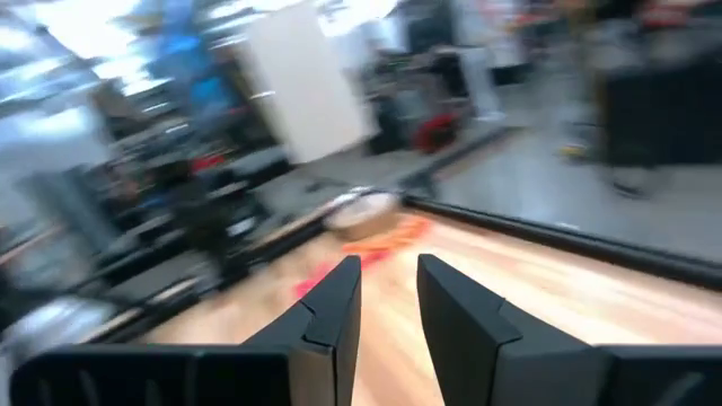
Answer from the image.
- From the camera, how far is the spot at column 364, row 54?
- ~4.4 meters
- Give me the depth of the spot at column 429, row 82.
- ~4.3 meters
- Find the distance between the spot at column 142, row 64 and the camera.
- ~3.5 meters
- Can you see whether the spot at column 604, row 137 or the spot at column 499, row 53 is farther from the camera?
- the spot at column 499, row 53
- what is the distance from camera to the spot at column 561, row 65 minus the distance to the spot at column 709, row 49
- ~2.0 meters
